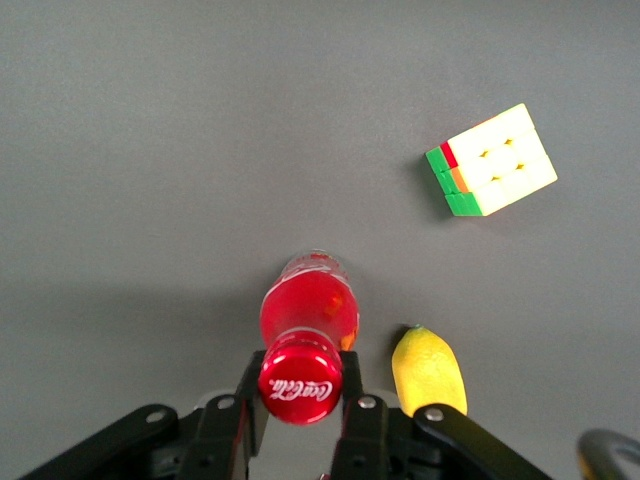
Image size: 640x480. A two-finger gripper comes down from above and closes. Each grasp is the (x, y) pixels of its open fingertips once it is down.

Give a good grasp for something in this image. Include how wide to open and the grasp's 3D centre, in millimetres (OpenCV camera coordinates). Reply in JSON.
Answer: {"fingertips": [[463, 110], [505, 217]], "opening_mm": 84, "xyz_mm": [116, -55, 278]}

